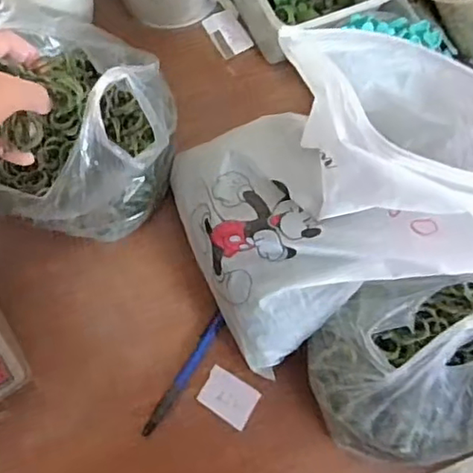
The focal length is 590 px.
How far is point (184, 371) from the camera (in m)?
0.518
